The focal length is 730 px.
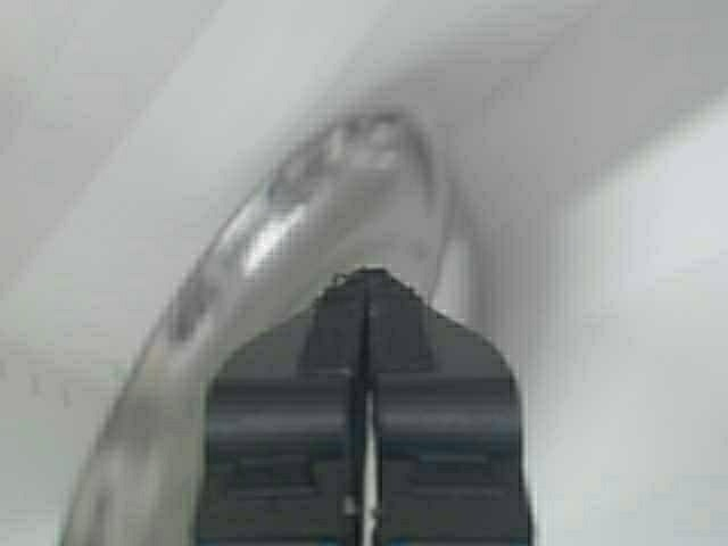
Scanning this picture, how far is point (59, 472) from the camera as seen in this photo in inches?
21.63

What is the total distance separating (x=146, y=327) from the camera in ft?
1.844
